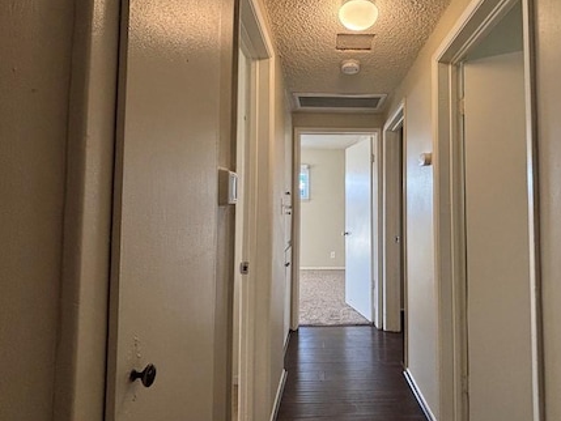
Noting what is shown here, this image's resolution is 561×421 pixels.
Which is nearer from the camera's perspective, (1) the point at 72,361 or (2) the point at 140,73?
(1) the point at 72,361

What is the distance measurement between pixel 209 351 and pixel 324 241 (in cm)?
594

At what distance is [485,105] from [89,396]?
6.27 ft

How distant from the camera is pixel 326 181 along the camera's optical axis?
6.81 metres

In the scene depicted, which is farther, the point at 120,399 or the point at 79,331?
the point at 120,399

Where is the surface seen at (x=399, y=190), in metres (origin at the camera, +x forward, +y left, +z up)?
(3.38, -1.24, 0.21)

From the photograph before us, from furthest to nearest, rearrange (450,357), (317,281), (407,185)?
1. (317,281)
2. (407,185)
3. (450,357)

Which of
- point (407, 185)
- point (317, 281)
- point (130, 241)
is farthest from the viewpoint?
point (317, 281)

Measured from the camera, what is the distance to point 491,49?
1613 mm

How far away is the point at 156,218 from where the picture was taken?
0.70m

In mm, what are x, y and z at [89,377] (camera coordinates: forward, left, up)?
(547, 260, -232)

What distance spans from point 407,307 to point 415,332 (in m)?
0.21

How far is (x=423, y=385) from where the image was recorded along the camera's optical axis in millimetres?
2102

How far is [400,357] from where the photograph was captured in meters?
2.84

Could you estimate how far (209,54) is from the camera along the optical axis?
3.13ft

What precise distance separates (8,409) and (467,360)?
1933 mm

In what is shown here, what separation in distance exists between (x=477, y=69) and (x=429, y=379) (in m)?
1.79

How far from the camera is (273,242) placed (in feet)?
6.81

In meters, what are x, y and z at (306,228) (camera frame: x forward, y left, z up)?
(6.88, -0.58, -0.34)

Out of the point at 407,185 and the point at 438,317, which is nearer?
the point at 438,317

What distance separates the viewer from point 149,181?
26.4 inches

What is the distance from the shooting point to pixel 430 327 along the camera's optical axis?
1.92m

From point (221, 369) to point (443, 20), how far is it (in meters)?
1.88
